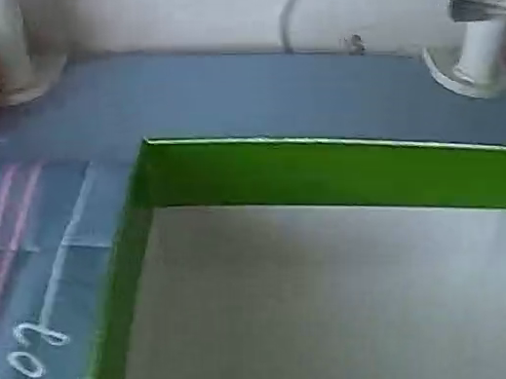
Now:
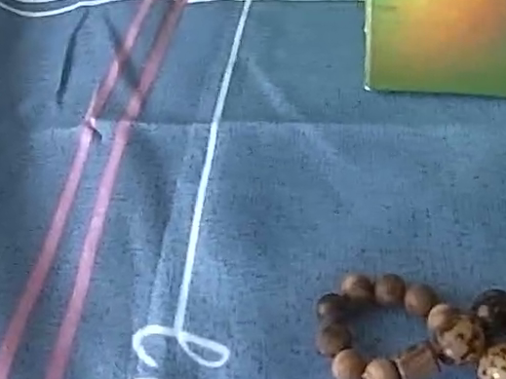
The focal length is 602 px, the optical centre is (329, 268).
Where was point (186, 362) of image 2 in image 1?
out of view
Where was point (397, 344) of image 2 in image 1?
out of view
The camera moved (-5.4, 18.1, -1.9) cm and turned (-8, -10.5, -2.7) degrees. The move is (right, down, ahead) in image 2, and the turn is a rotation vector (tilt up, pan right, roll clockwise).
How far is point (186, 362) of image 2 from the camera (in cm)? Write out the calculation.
Same point in image 1: out of view, so can't triangulate
Depth by eye ≈ 14.2 cm
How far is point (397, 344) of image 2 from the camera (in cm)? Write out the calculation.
Same point in image 1: out of view, so can't triangulate
Depth by eye ≈ 14.3 cm
